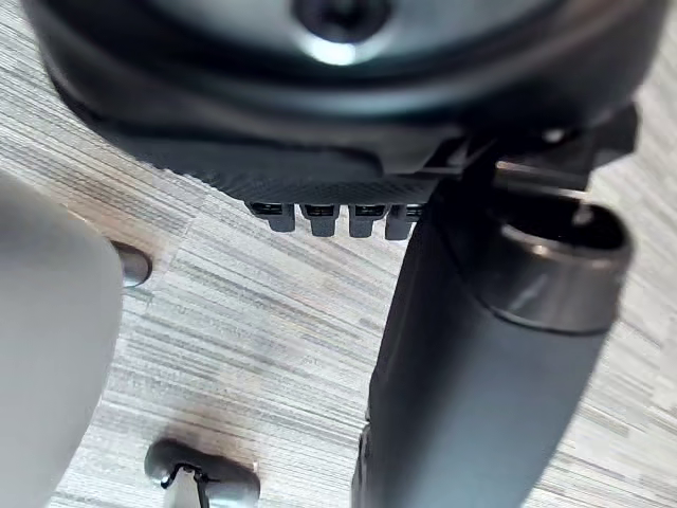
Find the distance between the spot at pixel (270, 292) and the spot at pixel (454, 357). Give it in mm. 518 mm
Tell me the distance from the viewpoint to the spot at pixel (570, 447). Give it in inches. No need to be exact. 30 in
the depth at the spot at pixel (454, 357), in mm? 50 mm
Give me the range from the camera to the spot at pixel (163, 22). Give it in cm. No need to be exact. 4 cm
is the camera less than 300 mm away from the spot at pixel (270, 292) No
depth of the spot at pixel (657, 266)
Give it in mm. 885 mm
